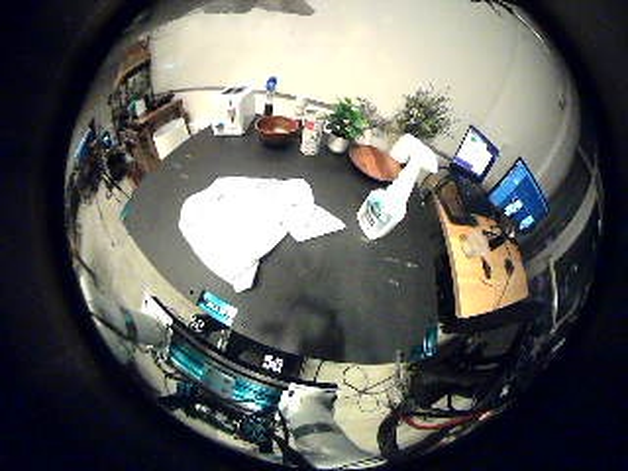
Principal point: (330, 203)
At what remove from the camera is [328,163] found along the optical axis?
60.0 centimetres

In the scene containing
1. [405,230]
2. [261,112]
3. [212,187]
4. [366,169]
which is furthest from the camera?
[261,112]

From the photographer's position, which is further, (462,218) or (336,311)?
(462,218)

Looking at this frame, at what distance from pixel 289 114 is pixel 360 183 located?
0.618 m

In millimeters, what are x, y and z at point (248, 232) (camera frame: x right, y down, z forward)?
(-210, 80, 326)

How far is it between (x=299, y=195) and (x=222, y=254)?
0.767 feet

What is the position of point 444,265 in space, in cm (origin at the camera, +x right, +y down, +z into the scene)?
(82.0, 49.0, 87.0)

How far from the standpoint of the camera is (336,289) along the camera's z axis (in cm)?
31.1

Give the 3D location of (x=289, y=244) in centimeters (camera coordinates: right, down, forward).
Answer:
(-11.1, 11.1, 35.2)

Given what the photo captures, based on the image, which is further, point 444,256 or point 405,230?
point 444,256

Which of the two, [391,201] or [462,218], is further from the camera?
[462,218]

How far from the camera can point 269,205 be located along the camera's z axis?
0.354 m

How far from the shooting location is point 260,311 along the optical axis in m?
0.239

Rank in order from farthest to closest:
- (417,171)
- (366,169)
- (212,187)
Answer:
(366,169) → (212,187) → (417,171)

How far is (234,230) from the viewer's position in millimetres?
317

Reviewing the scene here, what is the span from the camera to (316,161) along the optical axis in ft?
1.930

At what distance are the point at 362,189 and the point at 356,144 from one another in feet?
0.947

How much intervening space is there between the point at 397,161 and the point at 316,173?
41.8 centimetres

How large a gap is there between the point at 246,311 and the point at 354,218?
1.229 feet

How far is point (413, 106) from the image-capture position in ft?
1.781

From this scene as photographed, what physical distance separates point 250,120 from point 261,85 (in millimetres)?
256

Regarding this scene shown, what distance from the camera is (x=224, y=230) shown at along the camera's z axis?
0.307 m

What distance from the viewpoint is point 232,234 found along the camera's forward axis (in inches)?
12.16
